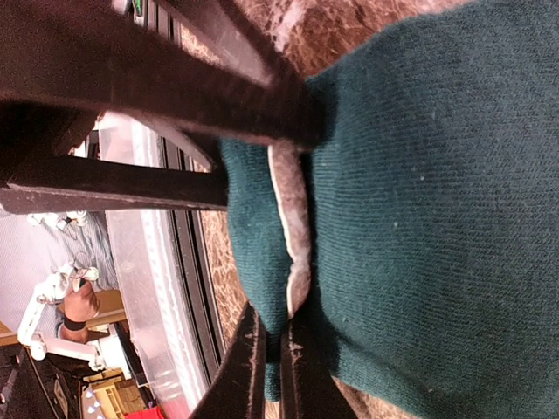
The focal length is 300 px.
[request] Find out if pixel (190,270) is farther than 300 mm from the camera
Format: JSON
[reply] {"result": false}
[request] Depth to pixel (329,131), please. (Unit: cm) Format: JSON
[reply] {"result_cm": 6.2}
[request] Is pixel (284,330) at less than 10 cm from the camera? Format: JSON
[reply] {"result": true}
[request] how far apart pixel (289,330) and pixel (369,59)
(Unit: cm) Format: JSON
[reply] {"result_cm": 5.9}
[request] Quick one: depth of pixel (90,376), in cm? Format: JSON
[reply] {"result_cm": 219.0}
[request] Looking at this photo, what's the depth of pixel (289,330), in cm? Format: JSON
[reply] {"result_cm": 6.3}
